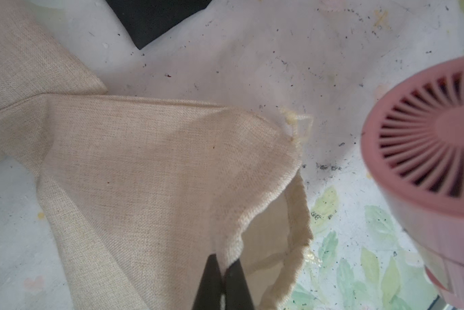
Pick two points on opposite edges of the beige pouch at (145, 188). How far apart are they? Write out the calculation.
Real span ≈ 18.2 cm
Endpoints: (138, 309), (151, 99)
Span in pixels = √((151 − 138)² + (309 − 99)²) = 210 px
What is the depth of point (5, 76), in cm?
16.0
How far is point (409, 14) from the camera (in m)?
0.282
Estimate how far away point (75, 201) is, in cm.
16.3
